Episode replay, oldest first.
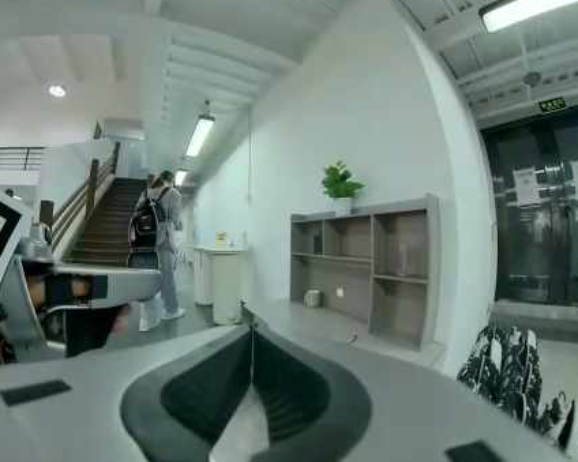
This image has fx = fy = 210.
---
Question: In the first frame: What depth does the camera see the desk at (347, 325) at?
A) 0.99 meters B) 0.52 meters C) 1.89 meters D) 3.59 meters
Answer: A)

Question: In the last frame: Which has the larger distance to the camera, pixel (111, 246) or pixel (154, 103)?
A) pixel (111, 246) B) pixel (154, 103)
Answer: A)

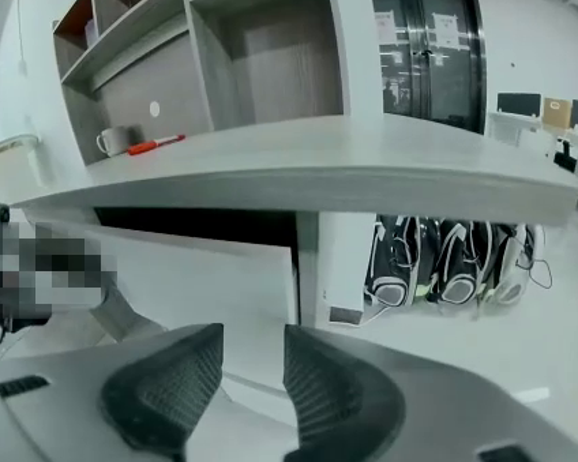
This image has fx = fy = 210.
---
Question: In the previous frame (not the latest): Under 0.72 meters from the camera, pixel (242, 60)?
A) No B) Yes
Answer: A)

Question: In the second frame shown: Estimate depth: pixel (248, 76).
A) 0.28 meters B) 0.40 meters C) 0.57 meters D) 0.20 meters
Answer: B)

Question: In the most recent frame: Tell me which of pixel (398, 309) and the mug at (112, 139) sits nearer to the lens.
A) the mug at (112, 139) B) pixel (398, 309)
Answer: A)

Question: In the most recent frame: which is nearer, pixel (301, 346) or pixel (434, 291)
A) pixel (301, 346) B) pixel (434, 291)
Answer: A)

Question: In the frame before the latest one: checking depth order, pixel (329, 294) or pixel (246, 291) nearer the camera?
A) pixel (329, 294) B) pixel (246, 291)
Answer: A)

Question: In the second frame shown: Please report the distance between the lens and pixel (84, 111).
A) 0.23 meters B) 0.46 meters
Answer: B)

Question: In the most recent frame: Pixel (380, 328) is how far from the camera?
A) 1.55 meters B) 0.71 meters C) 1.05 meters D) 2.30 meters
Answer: B)

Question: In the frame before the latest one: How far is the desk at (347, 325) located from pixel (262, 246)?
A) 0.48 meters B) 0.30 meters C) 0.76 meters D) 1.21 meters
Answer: D)

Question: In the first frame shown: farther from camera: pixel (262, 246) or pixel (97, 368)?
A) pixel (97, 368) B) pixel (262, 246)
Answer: B)

